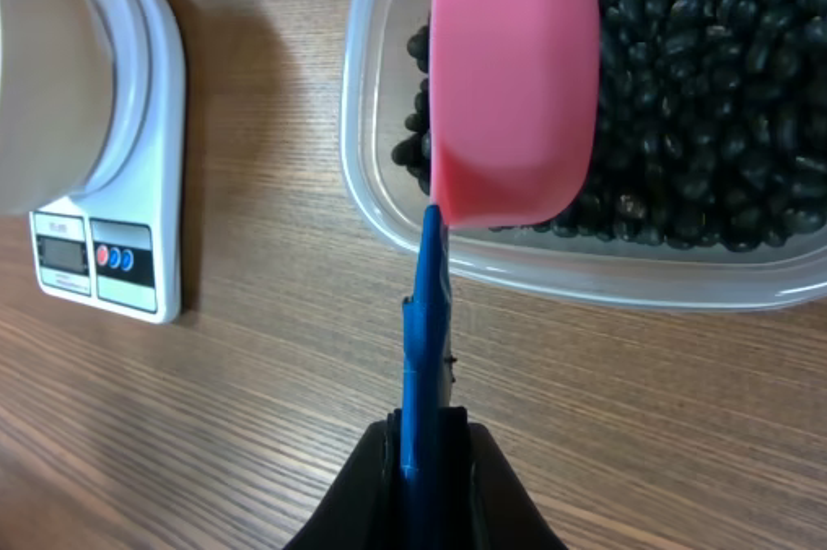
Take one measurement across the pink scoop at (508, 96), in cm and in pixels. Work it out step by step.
Physical size ~ 3.5 cm
Edges: (430, 96), (596, 96)
Size in the image = 596 - 430 = 166 px
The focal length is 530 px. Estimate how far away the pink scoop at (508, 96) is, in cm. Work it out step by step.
Distance = focal length * physical size / size in the image = 530 * 3.5 / 166 = 11.2 cm
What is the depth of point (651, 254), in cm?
17.1
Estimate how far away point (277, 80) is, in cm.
29.0
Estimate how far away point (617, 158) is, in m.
0.177
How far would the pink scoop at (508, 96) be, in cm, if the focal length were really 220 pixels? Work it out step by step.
Distance = focal length * physical size / size in the image = 220 * 3.5 / 166 = 4.6 cm
